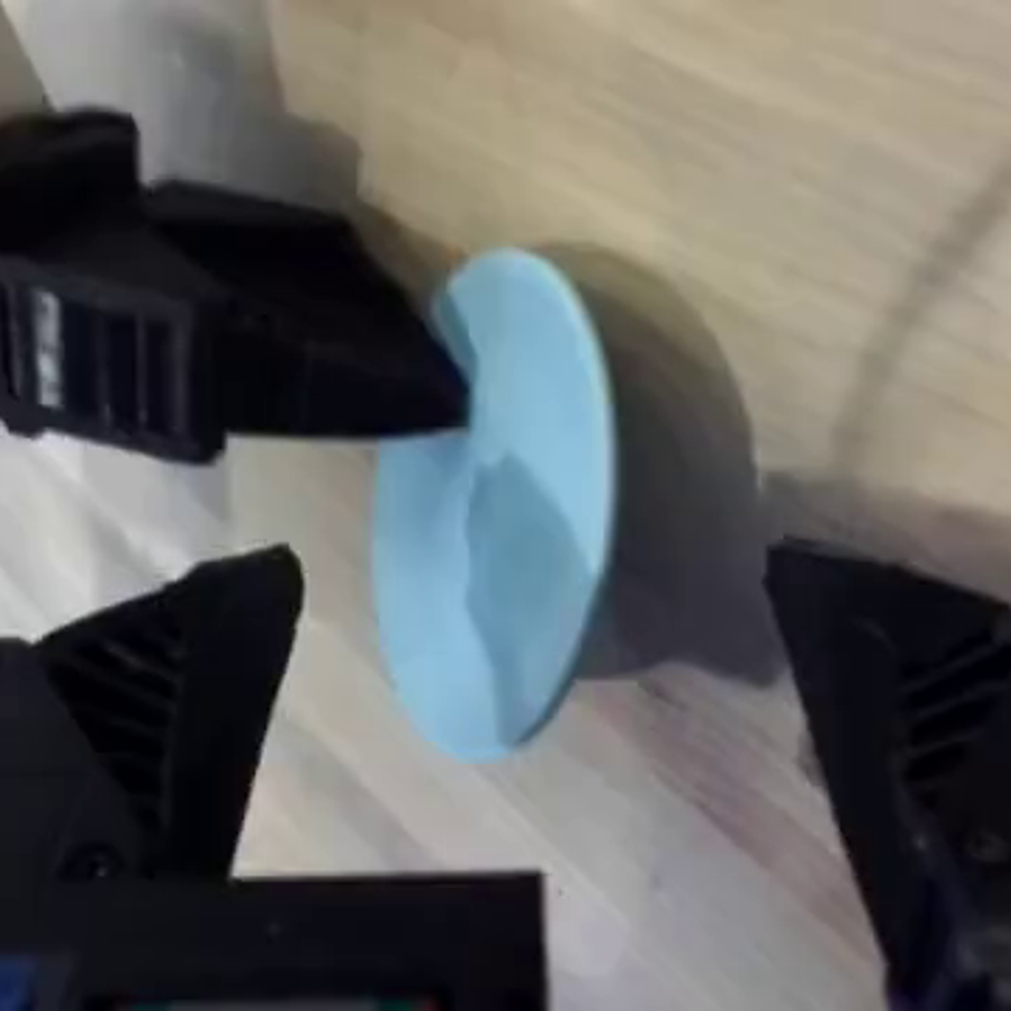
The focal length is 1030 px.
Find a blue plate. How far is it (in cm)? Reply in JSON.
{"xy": [492, 546], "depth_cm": 24.1}
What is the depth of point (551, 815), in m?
0.287
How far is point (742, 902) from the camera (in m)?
0.250
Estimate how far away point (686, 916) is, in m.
0.263
